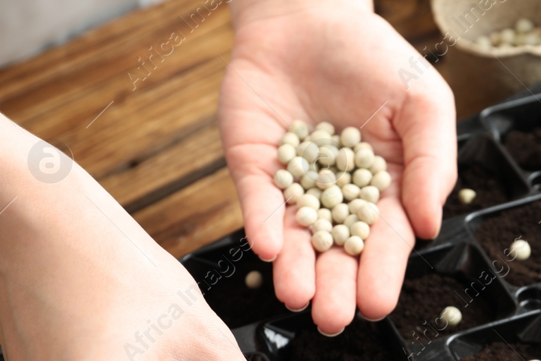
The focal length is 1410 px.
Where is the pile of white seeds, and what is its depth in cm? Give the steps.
Pixel: (332, 183)
Edges: (303, 121), (361, 252)
Span in pixels = √((361 − 303)² + (252 − 121)²) = 143 px
True span ≈ 5.0 cm
Distance = focal length × true span / span in pixels = 1410 × 5.0 / 143 = 49.3 cm
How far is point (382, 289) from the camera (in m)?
0.456
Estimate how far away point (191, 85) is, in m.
0.568
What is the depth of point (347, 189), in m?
0.490
